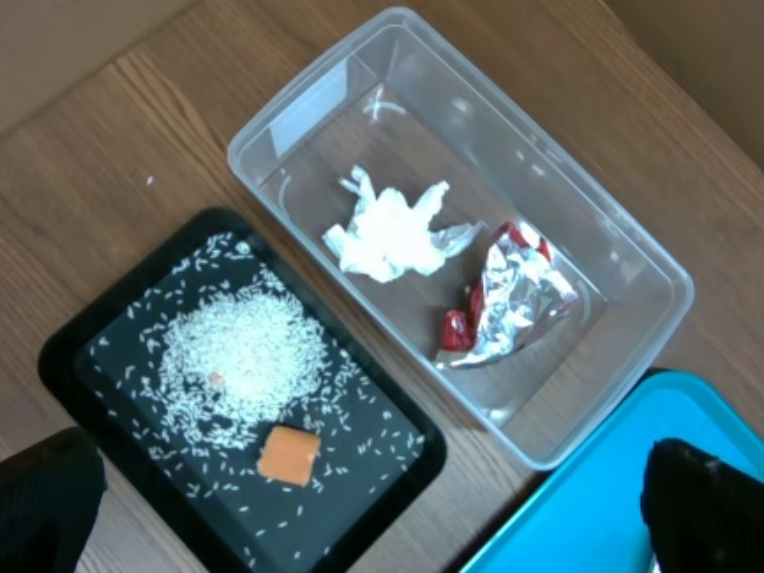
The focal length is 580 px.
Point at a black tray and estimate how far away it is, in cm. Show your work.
Pixel: (320, 520)
Endpoints: (147, 500), (340, 323)
Apparent size = sqrt((340 - 147)^2 + (500 - 323)^2) = 262 px
Physical size ≈ 19.8 cm
Depth = focal length * physical size / apparent size = 580 * 19.8 / 262 = 43.8 cm
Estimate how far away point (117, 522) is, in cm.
43.2
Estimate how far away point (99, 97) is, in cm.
49.5
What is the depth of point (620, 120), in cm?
54.8
